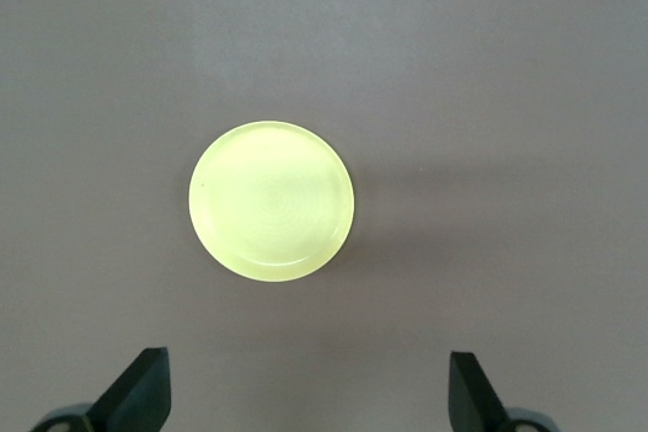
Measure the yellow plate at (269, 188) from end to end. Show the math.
True size ≈ 18.4 cm
Edges: (189, 201), (353, 201)
Apparent size = 353 - 189 = 164 px
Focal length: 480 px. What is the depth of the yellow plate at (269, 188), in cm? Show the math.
Distance = focal length · true size / apparent size = 480 · 18.4 / 164 = 53.9 cm
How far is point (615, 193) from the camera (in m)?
0.549
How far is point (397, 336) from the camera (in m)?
0.582
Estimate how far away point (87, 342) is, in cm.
58.4
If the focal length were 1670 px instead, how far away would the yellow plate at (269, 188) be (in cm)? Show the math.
Distance = focal length · true size / apparent size = 1670 · 18.4 / 164 = 187.4 cm
